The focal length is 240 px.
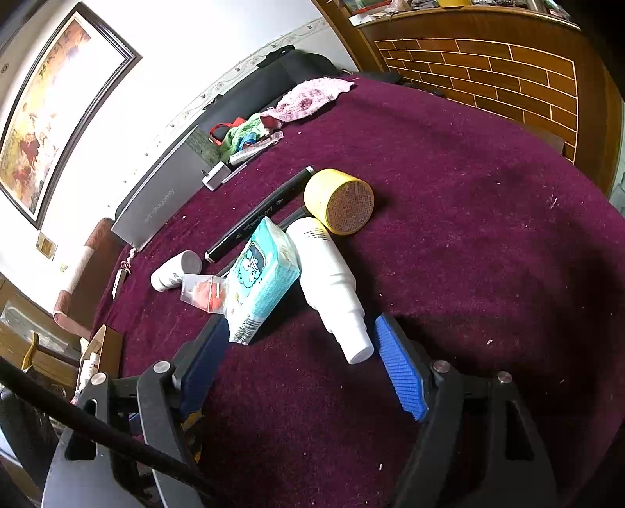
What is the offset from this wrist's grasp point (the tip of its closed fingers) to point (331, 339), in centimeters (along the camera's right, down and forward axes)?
(1.7, 1.0, 0.0)

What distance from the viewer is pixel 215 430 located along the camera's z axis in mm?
130

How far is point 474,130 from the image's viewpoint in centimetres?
14.1

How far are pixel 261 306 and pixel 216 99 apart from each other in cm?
156.9

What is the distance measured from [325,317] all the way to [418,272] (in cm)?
5.7

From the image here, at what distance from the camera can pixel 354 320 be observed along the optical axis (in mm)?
108

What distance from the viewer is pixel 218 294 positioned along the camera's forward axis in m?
0.179

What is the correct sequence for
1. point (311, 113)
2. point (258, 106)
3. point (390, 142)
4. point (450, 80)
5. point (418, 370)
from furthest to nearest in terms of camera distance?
point (258, 106)
point (450, 80)
point (311, 113)
point (390, 142)
point (418, 370)

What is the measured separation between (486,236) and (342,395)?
0.381ft

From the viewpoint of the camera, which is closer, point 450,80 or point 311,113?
point 311,113

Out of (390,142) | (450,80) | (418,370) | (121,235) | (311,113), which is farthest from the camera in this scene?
(450,80)

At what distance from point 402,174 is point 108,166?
1982 mm

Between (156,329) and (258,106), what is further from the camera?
(258,106)

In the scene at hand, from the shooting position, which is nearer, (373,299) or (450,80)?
(373,299)

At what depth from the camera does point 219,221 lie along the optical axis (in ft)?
0.990

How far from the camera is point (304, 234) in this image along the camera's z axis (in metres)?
0.148

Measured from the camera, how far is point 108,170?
1.303 metres

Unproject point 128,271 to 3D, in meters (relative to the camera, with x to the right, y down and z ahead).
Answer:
(-0.409, 0.036, 0.467)

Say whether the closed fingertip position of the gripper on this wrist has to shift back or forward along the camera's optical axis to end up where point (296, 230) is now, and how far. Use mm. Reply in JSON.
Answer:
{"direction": "forward", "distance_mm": 24}

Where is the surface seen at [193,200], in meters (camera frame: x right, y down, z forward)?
(-0.207, -0.109, 0.427)

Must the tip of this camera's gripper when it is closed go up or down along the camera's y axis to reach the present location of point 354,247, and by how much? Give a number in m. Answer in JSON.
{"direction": "up", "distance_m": 0.043}

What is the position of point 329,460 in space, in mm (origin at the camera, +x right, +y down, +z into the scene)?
(15, 102, 87)

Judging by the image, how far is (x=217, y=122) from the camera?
1.207 metres

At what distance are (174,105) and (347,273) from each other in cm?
171.2

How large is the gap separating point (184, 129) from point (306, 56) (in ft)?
3.037

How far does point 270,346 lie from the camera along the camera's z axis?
0.149 metres

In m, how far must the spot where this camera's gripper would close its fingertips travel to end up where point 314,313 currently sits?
0.018
